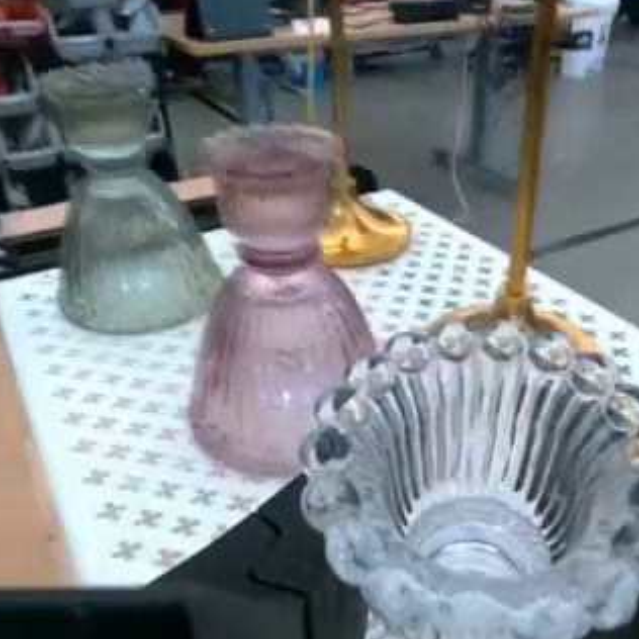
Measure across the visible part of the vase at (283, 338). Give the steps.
Actual size ~ 10.2 cm
Edges: (275, 474), (296, 127)
Size in the image = sqrt((296 - 275)**2 + (474 - 127)**2) = 348 px
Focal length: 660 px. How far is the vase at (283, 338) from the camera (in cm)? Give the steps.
Depth = focal length * actual size / size in the image = 660 * 10.2 / 348 = 19.3 cm
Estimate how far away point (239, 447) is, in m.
0.195
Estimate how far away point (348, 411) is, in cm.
8.0
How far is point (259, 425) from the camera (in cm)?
19.3
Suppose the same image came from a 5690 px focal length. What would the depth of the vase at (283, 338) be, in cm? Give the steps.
Depth = focal length * actual size / size in the image = 5690 * 10.2 / 348 = 166.8 cm
